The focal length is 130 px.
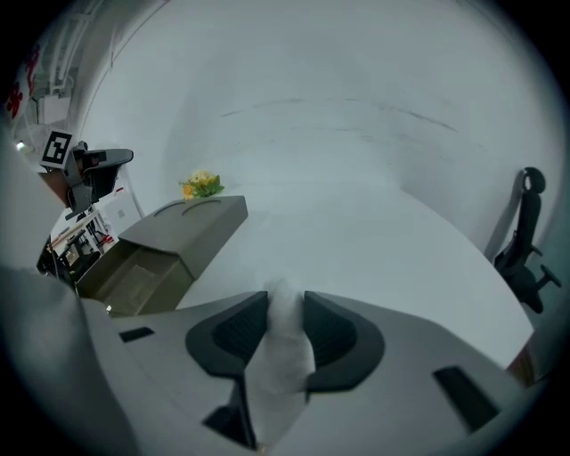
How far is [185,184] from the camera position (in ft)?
1.289

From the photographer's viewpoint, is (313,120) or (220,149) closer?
(313,120)

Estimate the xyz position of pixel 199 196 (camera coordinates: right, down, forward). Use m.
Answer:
(-0.305, -0.109, 0.422)

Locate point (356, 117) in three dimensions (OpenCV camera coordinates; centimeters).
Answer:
(24.2, -38.1, 35.7)

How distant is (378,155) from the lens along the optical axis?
0.409 meters

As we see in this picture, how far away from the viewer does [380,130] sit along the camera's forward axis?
0.360 meters

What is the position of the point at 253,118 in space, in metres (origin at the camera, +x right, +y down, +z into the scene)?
(-0.123, -0.408, 0.415)

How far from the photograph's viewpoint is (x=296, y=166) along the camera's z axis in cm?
49.2

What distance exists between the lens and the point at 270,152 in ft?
1.569

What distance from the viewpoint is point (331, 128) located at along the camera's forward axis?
0.397m

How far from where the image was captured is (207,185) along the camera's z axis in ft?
1.430

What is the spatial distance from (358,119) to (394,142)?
16.3 cm

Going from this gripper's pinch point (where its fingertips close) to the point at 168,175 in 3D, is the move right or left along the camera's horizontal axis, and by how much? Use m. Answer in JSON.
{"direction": "left", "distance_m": 0.660}

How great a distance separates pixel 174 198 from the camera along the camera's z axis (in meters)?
0.668

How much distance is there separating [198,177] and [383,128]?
0.682 m

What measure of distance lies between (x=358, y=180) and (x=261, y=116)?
439 millimetres

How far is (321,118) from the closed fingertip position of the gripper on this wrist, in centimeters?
52.8

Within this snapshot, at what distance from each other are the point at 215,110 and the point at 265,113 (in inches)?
8.75

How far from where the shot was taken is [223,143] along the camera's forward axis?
48.0cm

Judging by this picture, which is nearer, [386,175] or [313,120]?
[313,120]

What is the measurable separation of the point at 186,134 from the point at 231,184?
1.096 feet

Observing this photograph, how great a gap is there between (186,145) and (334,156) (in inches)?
26.16

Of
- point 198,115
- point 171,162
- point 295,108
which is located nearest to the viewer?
point 295,108

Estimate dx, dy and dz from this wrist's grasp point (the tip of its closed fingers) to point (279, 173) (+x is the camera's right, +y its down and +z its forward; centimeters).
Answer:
(-2.2, -27.0, 41.0)

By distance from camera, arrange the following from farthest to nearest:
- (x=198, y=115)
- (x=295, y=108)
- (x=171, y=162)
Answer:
1. (x=171, y=162)
2. (x=198, y=115)
3. (x=295, y=108)
